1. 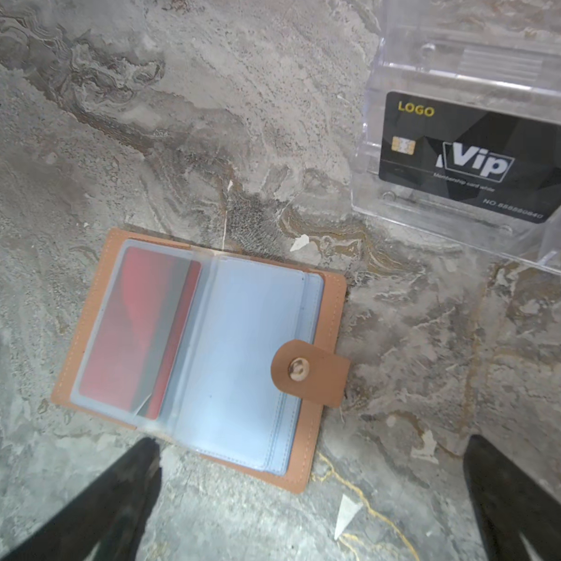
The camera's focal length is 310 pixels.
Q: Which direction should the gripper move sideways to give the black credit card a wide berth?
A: Left.
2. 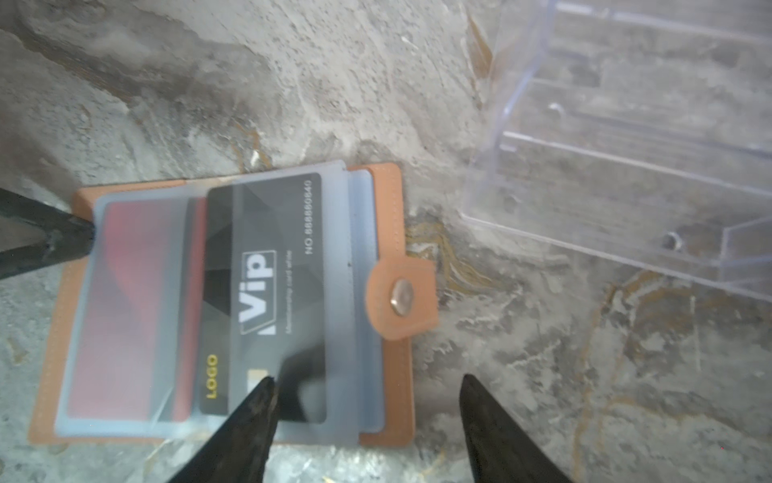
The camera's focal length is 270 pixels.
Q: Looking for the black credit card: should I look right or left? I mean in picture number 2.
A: Left.
